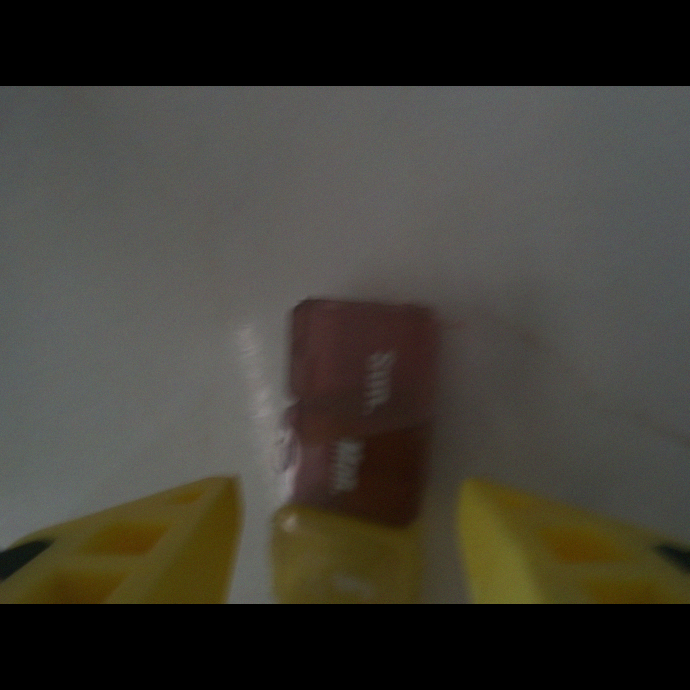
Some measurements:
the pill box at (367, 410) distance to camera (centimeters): 10.7
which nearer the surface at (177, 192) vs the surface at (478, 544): surface at (478, 544)
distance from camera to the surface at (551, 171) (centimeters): 10.9
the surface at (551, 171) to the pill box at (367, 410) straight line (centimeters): 7.8
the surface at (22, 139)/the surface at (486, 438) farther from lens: surface at (22, 139)
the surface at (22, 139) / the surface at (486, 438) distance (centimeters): 22.1
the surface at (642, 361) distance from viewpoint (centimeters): 10.4
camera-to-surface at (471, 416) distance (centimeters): 12.0
